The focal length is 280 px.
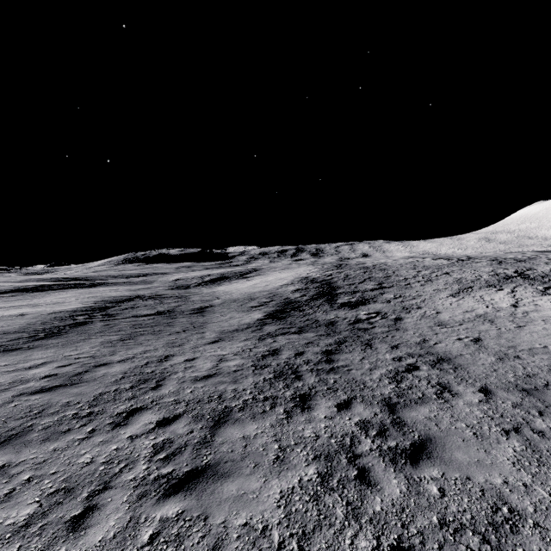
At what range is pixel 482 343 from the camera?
11.8m

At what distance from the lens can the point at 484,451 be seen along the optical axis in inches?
201

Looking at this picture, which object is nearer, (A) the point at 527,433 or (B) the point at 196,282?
(A) the point at 527,433

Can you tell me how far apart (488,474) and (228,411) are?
5.02 metres

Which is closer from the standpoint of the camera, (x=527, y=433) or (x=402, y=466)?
(x=402, y=466)

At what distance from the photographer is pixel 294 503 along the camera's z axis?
3967 millimetres

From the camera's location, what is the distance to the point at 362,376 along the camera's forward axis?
8633mm

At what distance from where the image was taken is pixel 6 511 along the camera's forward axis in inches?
151

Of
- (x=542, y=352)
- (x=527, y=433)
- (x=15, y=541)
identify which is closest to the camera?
(x=15, y=541)

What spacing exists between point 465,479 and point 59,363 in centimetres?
1177

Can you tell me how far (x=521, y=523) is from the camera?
369cm

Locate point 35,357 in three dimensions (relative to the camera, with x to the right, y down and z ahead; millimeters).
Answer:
(-8989, 3082, 10328)

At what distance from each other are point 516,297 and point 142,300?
29209mm

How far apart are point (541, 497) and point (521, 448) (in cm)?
129

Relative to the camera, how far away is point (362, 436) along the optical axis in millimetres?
5570

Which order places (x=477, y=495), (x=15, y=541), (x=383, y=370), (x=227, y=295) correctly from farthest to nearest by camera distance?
1. (x=227, y=295)
2. (x=383, y=370)
3. (x=477, y=495)
4. (x=15, y=541)

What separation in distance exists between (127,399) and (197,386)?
5.75 ft

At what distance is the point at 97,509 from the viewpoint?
3.86m

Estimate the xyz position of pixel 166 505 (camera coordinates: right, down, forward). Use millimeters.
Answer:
(-1545, 3267, 3908)

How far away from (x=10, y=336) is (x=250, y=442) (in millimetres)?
14465

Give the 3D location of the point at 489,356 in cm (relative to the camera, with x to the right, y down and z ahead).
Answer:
(797, 303, 1027)

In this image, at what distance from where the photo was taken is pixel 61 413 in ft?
21.0

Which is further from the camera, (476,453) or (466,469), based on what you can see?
(476,453)
